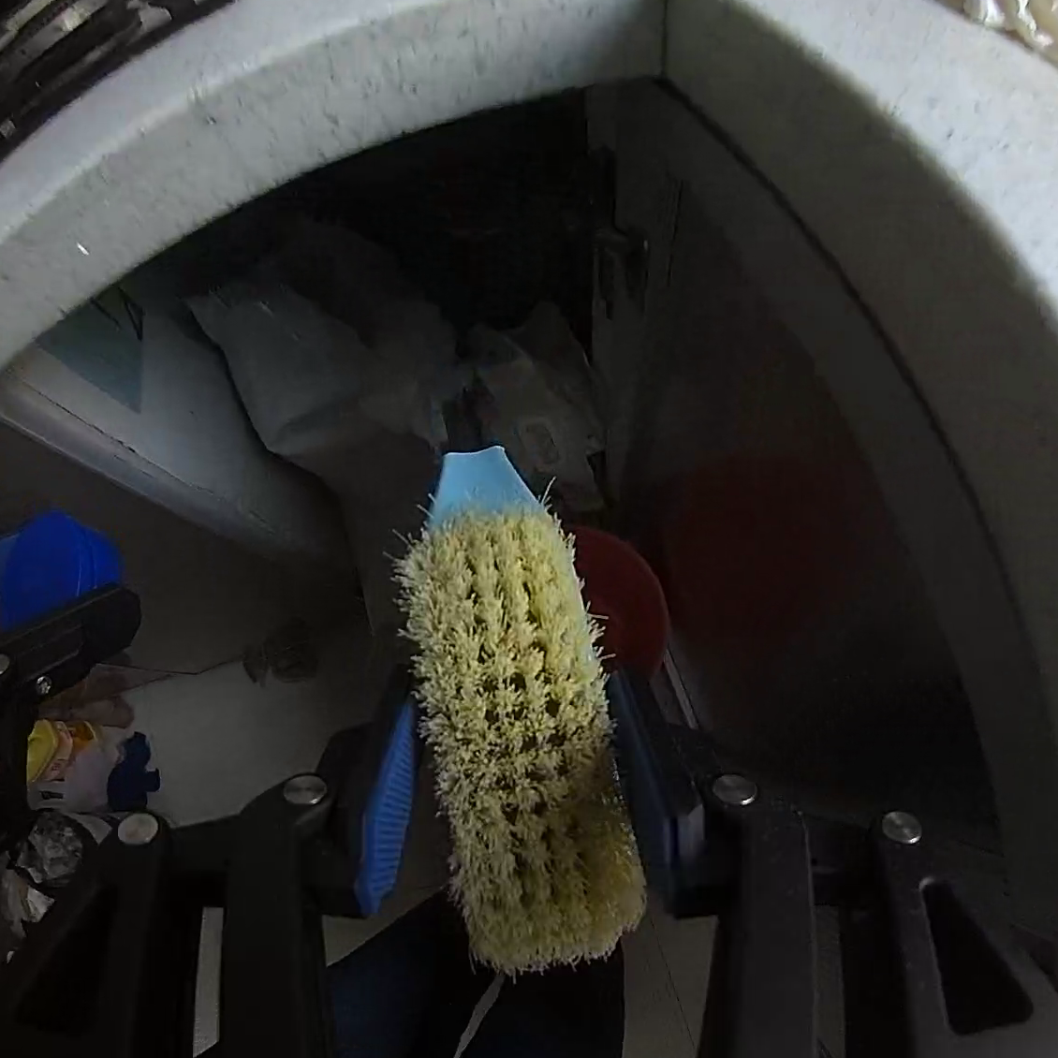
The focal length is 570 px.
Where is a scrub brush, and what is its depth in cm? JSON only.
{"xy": [549, 882], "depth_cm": 9.0}
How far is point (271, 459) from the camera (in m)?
0.556
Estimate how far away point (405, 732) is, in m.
0.094
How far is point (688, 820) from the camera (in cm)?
6.8
